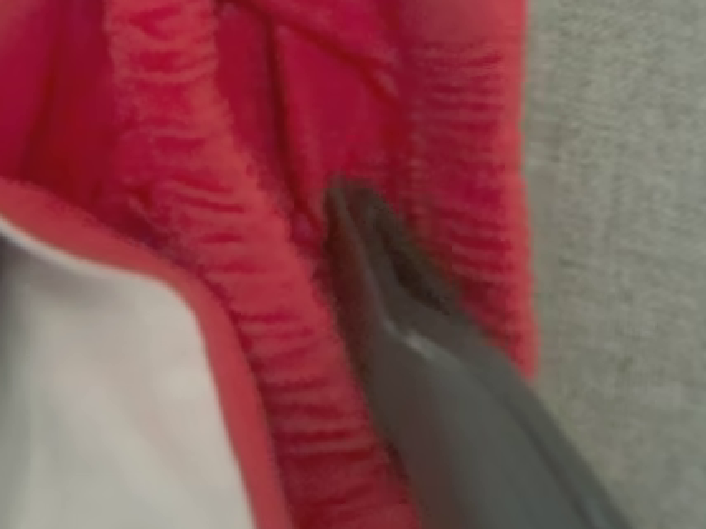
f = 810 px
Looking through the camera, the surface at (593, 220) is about 9 cm away.
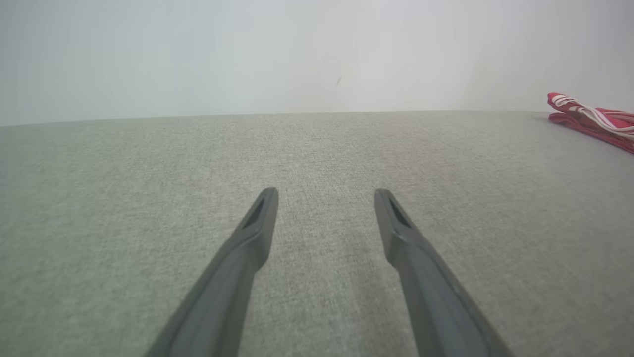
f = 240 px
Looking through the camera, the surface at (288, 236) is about 12 cm away.
